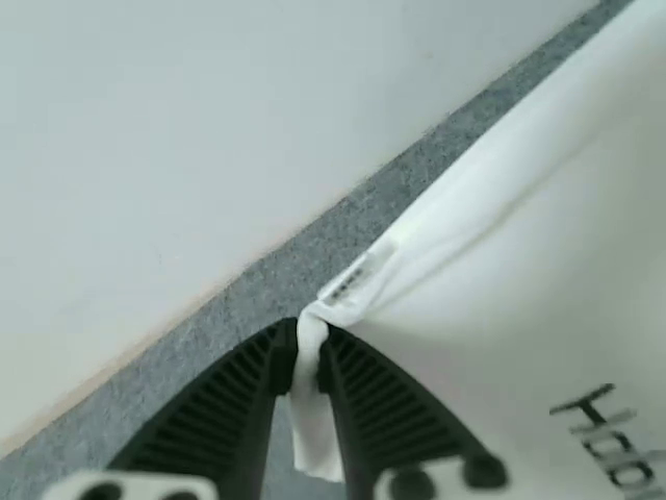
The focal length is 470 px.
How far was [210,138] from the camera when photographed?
0.908ft

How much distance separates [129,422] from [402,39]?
0.327 metres

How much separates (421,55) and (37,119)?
0.214 m

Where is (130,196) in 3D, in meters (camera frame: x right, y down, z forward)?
(-0.123, -0.033, 0.288)

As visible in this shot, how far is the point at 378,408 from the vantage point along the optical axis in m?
0.095

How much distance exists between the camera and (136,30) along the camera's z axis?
8.92 inches

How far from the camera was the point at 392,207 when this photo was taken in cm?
30.6

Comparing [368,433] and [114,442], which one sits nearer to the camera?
[368,433]

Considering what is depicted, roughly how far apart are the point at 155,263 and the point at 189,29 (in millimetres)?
163

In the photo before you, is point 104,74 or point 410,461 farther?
point 104,74

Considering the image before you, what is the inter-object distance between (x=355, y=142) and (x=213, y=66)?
0.335ft

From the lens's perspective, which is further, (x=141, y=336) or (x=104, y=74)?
(x=141, y=336)

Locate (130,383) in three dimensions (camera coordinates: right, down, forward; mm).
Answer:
(-159, 105, 374)

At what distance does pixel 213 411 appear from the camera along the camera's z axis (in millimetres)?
93

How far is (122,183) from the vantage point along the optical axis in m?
0.280

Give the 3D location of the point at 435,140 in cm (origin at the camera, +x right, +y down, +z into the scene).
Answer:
(6.9, -7.3, 31.0)

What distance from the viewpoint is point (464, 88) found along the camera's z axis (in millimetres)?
304

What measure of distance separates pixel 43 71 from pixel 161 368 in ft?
0.730

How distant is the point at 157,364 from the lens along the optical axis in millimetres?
367

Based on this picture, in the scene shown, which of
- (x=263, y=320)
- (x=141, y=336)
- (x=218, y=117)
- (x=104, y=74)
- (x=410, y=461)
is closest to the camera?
(x=410, y=461)

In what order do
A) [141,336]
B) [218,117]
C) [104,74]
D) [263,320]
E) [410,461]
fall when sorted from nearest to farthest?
[410,461] < [104,74] < [218,117] < [263,320] < [141,336]

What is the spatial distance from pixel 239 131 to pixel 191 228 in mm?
80

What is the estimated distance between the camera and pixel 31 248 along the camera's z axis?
29.3 cm
